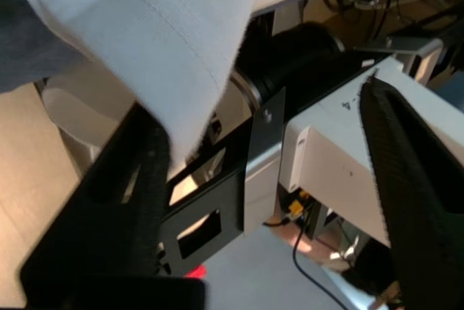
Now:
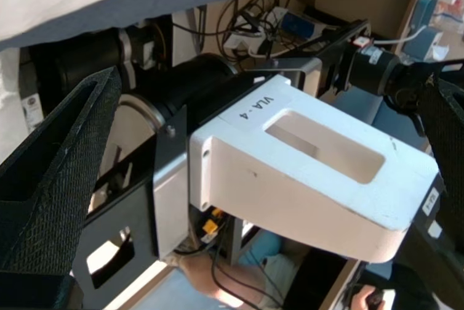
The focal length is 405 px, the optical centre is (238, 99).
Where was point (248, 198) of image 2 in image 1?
[341, 193]
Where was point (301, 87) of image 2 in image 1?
[414, 72]
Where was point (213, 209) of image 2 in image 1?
[301, 190]
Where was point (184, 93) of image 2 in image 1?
[284, 70]
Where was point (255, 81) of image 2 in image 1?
[363, 64]
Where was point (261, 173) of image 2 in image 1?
[358, 174]
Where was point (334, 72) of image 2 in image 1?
[455, 50]
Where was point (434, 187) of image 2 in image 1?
out of view
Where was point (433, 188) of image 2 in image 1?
out of view
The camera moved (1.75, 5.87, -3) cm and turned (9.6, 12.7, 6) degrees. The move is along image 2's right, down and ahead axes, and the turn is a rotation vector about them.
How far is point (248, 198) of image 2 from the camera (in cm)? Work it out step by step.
Match in image 1: (341, 193)
Lens distortion: small
With the camera's turn undone = (341, 193) rotated by (-9.6, -12.7, -6) degrees = (265, 257)
Shift in y = 257 − 198 = 59 px
Pixels from centre = 257 − 99 = 158 px
Depth = (focal length × move down − pixels from centre × move ahead) / shift = (405 × 5.87 − 158 × (-3)) / 59 = (2377.35 − (-474)) / 59 = 2851.35 / 59 = 48.3 cm
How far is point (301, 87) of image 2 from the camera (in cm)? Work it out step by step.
Match in image 1: (414, 72)
Lens distortion: small
With the camera's turn undone = (414, 72) rotated by (-9.6, -12.7, -6) degrees = (315, 127)
Shift in y = 127 − 87 = 40 px
Pixels from centre = 127 − 99 = 28 px
Depth = (focal length × move down − pixels from centre × move ahead) / shift = (405 × 5.87 − 28 × (-3)) / 40 = (2377.35 − (-84)) / 40 = 2461.35 / 40 = 61.5 cm
